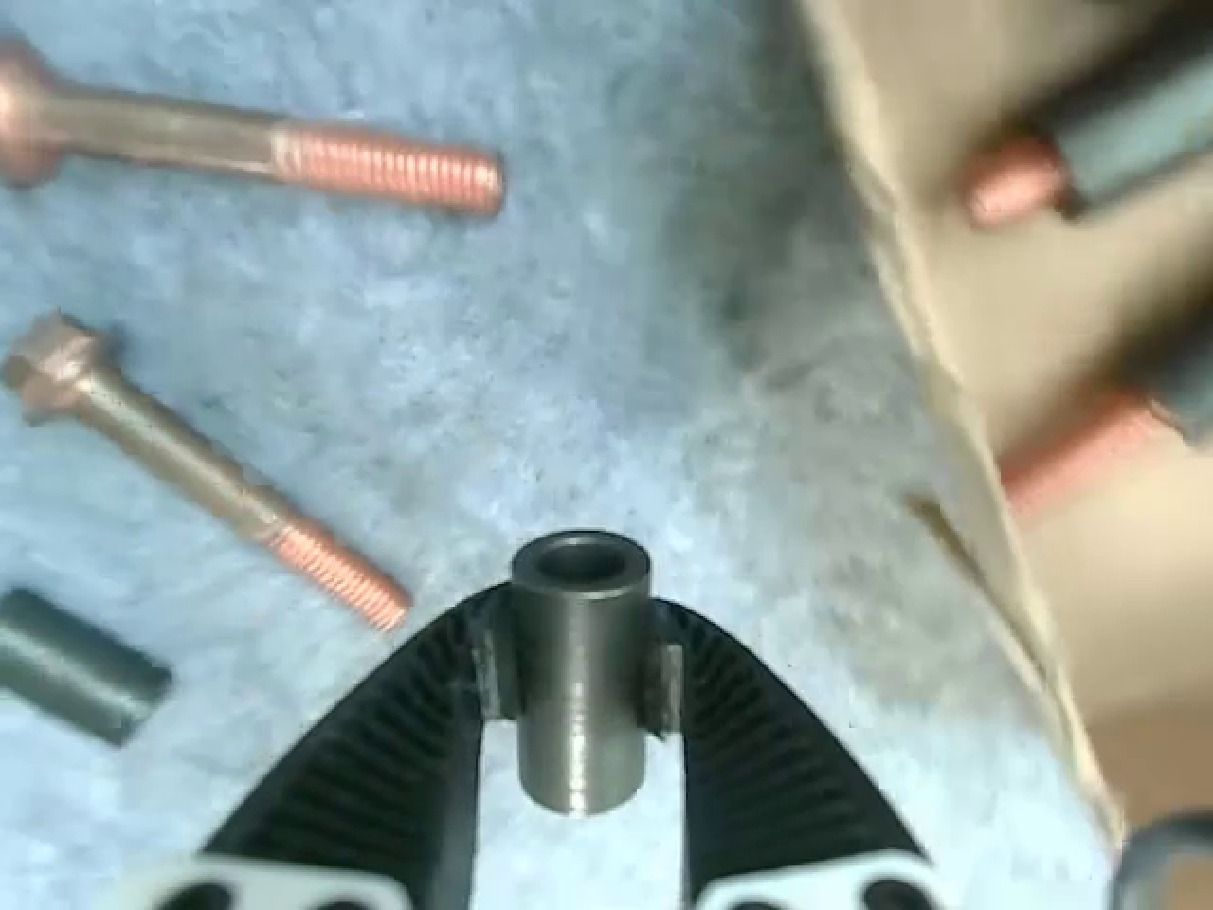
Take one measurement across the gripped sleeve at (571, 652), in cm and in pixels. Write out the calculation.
True size ≈ 3.8 cm
Edge pixels: (531, 543), (626, 799)
Apparent size = √((626 - 531)² + (799 - 543)²) = 273 px
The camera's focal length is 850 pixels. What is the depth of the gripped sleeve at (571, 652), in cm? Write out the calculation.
Distance = focal length × true size / apparent size = 850 × 3.8 / 273 = 11.8 cm
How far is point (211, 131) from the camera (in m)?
0.11
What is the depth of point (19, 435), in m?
0.15
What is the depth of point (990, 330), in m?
0.13
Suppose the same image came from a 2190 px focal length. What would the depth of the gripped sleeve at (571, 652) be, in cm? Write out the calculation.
Distance = focal length × true size / apparent size = 2190 × 3.8 / 273 = 30.5 cm
